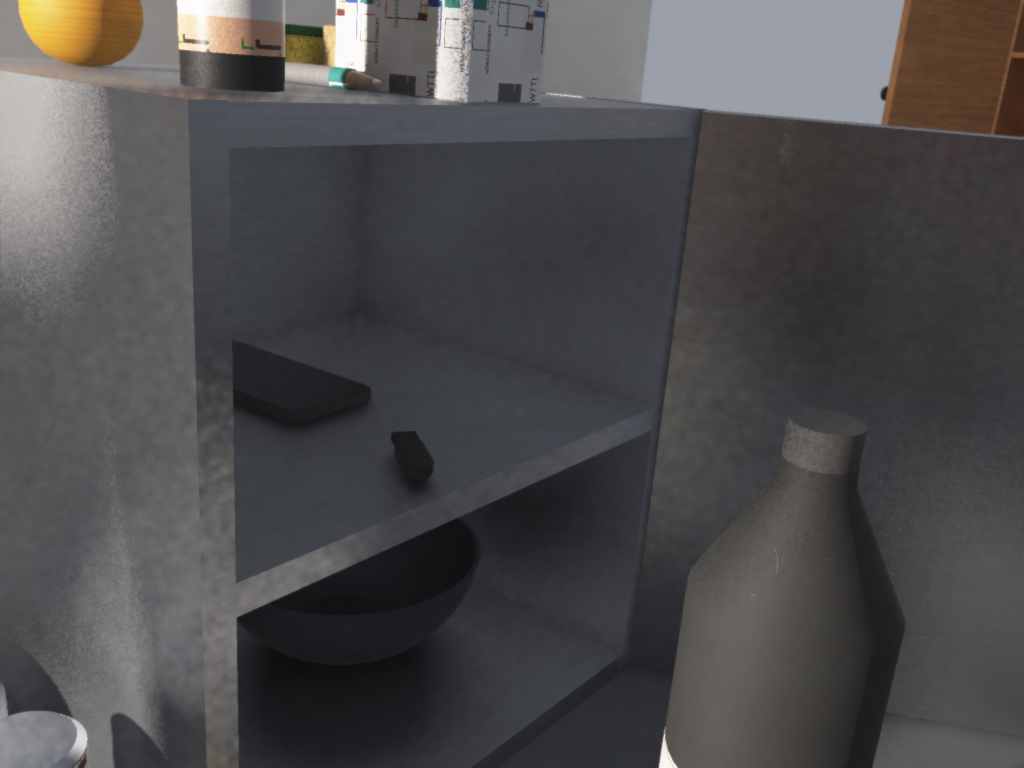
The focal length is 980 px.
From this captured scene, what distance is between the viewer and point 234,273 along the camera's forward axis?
73.4 cm

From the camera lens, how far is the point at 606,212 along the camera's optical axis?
66.6 cm

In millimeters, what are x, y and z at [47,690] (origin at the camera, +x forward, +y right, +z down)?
(529, -251, 166)

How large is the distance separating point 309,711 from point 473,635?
146 mm

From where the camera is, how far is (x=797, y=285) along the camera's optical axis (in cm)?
63.7

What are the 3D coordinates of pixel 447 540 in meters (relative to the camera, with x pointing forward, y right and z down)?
(0.779, -0.051, 0.125)

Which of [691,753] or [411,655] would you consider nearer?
[691,753]

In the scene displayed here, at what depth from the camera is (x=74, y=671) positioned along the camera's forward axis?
1.643 feet

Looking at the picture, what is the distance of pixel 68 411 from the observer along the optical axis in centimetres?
44.6

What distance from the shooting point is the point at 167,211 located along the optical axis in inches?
14.29

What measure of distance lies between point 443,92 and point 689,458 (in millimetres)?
326

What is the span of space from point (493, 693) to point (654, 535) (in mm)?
160

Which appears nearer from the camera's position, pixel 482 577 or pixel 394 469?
pixel 394 469

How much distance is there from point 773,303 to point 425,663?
1.156ft

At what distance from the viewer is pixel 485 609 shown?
78.2 centimetres

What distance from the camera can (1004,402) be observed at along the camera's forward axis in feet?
2.080
